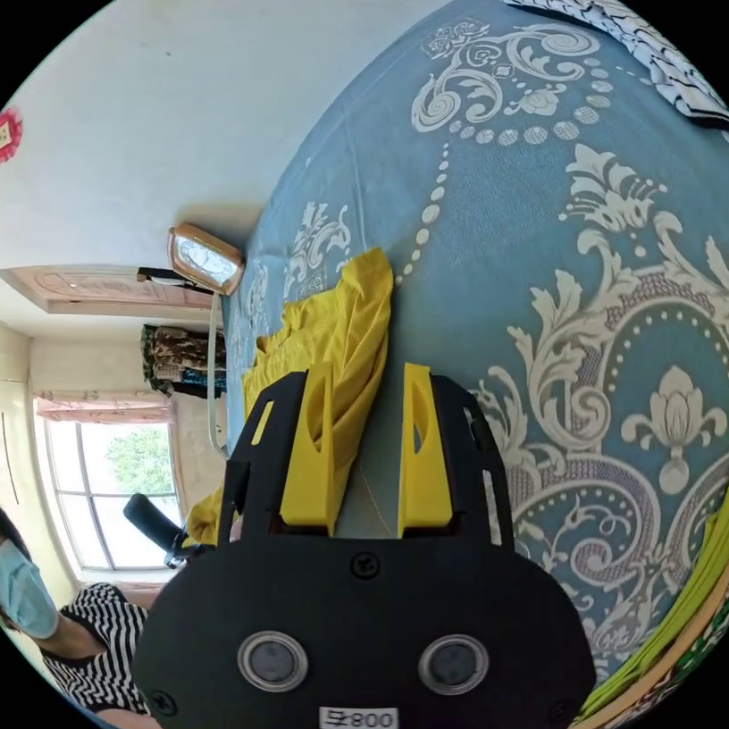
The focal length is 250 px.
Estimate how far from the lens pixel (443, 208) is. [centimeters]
19.7 cm
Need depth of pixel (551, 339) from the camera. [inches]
5.0 in
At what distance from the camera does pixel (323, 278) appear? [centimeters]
38.3 cm
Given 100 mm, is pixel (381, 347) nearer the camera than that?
nope
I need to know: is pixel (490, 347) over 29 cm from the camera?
nope
